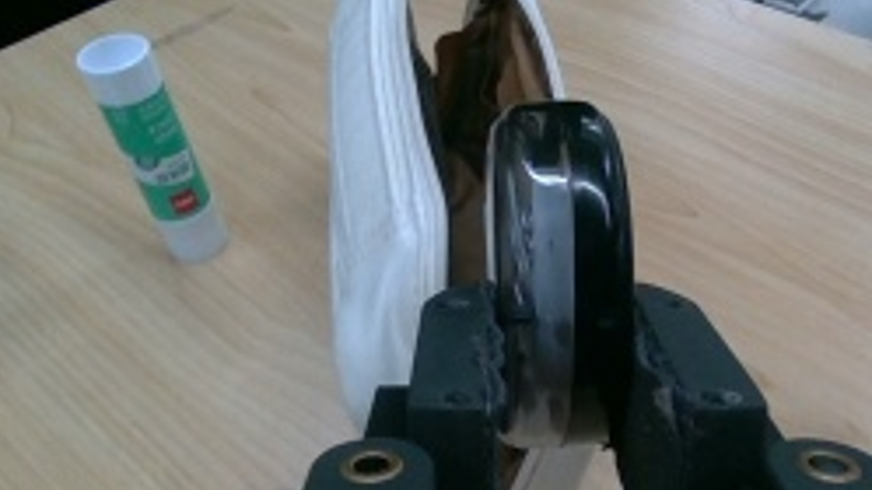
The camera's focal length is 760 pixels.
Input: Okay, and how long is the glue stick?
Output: 95 mm
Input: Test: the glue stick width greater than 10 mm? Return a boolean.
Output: true
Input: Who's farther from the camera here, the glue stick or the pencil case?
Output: the glue stick
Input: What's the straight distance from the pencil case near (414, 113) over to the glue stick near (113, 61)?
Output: 131 mm
